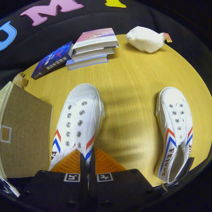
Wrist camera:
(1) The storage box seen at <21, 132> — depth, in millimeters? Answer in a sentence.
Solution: I'd estimate 147 mm.
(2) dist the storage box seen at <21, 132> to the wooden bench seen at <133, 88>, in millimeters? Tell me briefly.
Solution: Around 313 mm.
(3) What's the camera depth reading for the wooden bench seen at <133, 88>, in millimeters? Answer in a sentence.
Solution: I'd say 260 mm.
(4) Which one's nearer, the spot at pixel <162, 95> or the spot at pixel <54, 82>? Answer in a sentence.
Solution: The spot at pixel <162, 95> is closer.
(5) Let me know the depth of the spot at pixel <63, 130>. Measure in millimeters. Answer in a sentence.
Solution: It's 133 mm away.
